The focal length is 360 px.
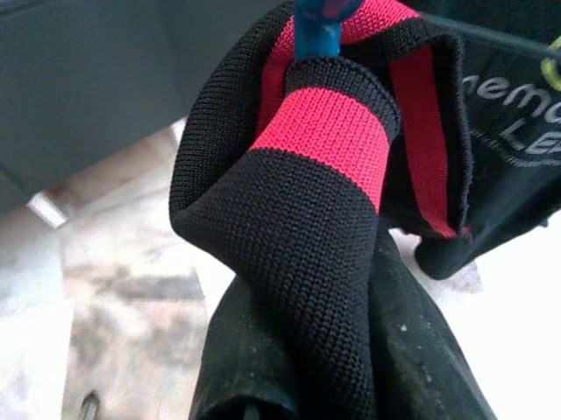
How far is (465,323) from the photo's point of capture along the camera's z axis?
0.769m

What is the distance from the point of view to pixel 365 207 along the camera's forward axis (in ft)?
0.199

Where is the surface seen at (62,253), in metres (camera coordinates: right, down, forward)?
(-0.545, 0.108, 0.874)

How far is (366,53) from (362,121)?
25 mm

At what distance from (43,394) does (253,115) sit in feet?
2.892

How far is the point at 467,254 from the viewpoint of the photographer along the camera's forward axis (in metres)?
0.643

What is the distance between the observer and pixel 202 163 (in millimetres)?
87

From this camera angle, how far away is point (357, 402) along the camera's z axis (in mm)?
53

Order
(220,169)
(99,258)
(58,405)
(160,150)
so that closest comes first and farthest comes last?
(220,169) < (58,405) < (99,258) < (160,150)

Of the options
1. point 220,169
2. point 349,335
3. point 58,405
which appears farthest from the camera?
point 58,405

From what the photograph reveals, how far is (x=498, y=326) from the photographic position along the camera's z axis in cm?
76.5

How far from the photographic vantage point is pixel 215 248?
63 mm

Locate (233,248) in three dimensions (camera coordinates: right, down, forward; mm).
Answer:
(-8, 6, 59)

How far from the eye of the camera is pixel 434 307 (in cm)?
6.6

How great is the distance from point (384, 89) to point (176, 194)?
0.177 ft

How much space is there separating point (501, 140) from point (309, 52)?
0.379 m

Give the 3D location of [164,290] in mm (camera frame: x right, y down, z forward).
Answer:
(-274, 185, 818)

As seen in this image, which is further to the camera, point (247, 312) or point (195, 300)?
point (195, 300)

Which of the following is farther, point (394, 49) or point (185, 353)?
point (185, 353)

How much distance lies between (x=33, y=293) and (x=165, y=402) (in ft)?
1.368

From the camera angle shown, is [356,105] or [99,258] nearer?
[356,105]

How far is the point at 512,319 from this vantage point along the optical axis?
0.773 m

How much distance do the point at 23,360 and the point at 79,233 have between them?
0.301 metres
